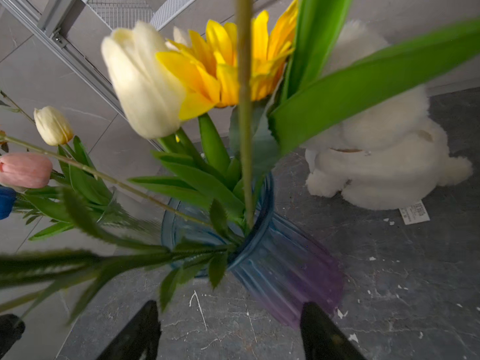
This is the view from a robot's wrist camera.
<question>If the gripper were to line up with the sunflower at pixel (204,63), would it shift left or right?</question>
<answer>left</answer>
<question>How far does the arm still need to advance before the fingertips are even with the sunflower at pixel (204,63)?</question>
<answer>5.0 centimeters</answer>
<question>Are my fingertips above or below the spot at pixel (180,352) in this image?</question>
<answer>above</answer>
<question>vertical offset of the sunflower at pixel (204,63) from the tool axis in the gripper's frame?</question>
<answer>8.9 centimeters up</answer>
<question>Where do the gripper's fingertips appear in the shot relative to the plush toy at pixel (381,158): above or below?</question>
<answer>below</answer>
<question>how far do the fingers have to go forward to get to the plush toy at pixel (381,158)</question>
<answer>16.0 centimeters</answer>
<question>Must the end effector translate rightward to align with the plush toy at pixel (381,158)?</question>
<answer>yes</answer>
